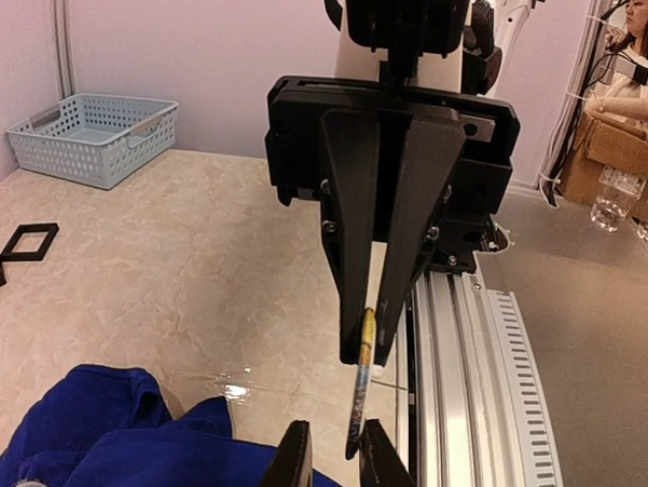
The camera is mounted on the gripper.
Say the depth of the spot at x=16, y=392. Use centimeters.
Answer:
Approximately 24.7 centimeters
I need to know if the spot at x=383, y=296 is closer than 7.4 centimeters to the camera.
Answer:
No
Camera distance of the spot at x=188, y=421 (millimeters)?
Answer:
Approximately 234 millimeters
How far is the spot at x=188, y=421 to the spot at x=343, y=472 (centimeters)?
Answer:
Approximately 12.0 centimeters
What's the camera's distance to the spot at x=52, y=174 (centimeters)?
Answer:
Approximately 53.5 centimeters
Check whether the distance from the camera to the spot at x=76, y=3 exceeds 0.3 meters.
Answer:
Yes
